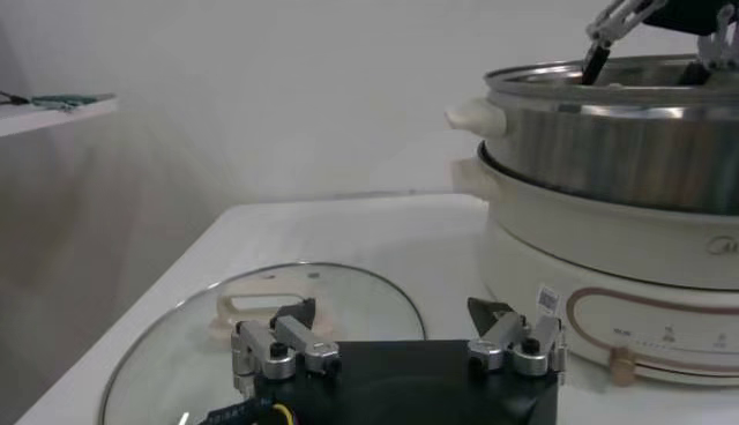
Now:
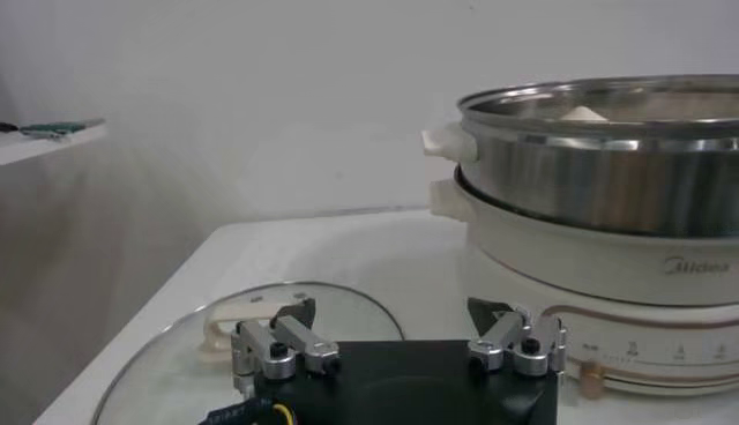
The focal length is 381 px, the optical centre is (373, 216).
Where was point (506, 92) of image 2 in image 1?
[534, 70]
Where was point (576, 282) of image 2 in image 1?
[610, 263]
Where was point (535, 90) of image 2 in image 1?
[565, 68]
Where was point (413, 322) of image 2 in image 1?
[432, 305]
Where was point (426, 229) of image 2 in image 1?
[441, 213]
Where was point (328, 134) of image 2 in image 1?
[342, 114]
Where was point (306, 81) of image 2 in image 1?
[321, 58]
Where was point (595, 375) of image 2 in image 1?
[626, 362]
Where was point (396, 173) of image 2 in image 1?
[411, 156]
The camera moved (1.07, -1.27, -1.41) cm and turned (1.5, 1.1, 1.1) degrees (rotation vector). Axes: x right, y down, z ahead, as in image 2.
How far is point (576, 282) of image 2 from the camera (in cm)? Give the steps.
In image 1: (610, 263)
Lens distortion: small
Corrected for the turn = (610, 263) rotated by (-1.5, -1.1, -1.1) degrees = (602, 268)
Disparity in x = 602 − 576 = 26 px
Pixels from centre = 602 − 373 = 229 px
Depth = (focal length × move right − pixels from centre × move ahead) ÷ disparity = (381 × 1.07 − 229 × (-1.41)) ÷ 26 = (407.67 − (-322.89)) ÷ 26 = 730.56 ÷ 26 = 28.1 cm
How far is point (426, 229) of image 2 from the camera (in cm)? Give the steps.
In image 1: (441, 213)
Lens distortion: small
Corrected for the turn = (441, 213) rotated by (-1.5, -1.1, -1.1) degrees = (434, 222)
Disparity in x = 434 − 426 = 8 px, too small to triangulate
Depth by eye ≈ 62.3 cm
